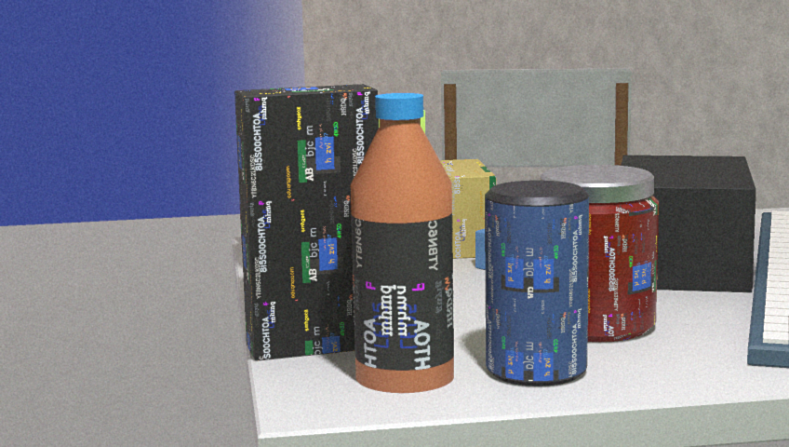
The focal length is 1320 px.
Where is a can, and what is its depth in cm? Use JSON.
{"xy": [536, 281], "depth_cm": 82.2}
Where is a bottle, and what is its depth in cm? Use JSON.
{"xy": [402, 256], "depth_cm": 81.4}
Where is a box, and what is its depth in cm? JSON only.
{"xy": [300, 214], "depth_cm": 88.9}
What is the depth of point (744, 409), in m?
0.811
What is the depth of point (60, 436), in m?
3.154
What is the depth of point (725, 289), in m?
1.047
